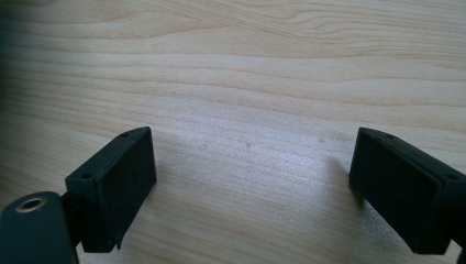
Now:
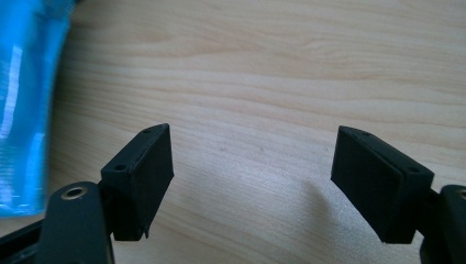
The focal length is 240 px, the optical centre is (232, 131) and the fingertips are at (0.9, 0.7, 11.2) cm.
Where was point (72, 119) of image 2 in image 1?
[15, 122]
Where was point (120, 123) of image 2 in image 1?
[76, 124]
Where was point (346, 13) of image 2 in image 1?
out of view
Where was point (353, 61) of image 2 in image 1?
[346, 34]
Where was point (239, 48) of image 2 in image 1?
[215, 25]
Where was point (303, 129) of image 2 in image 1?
[295, 118]
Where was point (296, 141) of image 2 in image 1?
[287, 133]
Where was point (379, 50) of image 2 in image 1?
[375, 20]
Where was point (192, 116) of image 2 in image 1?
[164, 109]
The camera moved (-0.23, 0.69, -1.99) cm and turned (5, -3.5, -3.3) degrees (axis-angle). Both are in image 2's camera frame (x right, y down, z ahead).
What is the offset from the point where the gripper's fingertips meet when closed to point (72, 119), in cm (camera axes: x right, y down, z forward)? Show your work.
Match in image 1: (15, 122)
Lens distortion: small
Without the rotation = (15, 122) rotated by (-5, 3.5, 3.3) degrees = (41, 131)
Shift in x = 41 - 72 = -31 px
Pixels from centre = 41 - 232 = -191 px
Depth = (focal length · move right - pixels from centre · move ahead) / shift = (240 · (-0.23) - (-191) · (-1.99)) / (-31) = (-55.2 - 380.09) / (-31) = -435.29 / (-31) = 14.0 cm
Right of the camera = (x - centre x) · depth / focal length = (72 - 232) · 14.0 / 240 = -9.3 cm
Down from the camera = (y - centre y) · depth / focal length = (119 - 131) · 14.0 / 240 = -0.7 cm
Offset = (right, down, depth) - fingertips = (-9.3, -0.7, 14.0) - (0.9, 0.7, 11.2) = (-10.2, -1.4, 2.8) cm
Between the fingers? no
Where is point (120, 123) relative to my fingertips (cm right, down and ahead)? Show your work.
Match in image 1: (76, 124)
Lens distortion: small
Without the rotation = (76, 124) rotated by (-5, 3.5, 3.3) degrees = (96, 137)
Shift in x = 96 - 120 = -24 px
Pixels from centre = 96 - 232 = -136 px
Depth = (focal length · move right - pixels from centre · move ahead) / shift = (240 · (-0.23) - (-136) · (-1.99)) / (-24) = (-55.2 - 270.64) / (-24) = -325.84 / (-24) = 13.6 cm
Right of the camera = (x - centre x) · depth / focal length = (120 - 232) · 13.6 / 240 = -6.3 cm
Down from the camera = (y - centre y) · depth / focal length = (123 - 131) · 13.6 / 240 = -0.5 cm
Offset = (right, down, depth) - fingertips = (-6.3, -0.5, 13.6) - (0.9, 0.7, 11.2) = (-7.2, -1.2, 2.4) cm
Between the fingers? no
